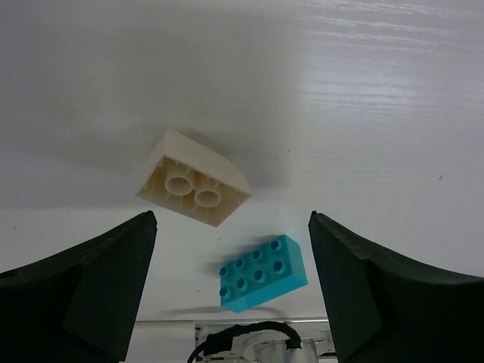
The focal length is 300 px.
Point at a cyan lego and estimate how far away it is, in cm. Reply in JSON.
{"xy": [265, 274], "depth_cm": 19.7}
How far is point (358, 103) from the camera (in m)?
0.138
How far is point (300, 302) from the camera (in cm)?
28.6
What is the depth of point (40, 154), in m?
0.147
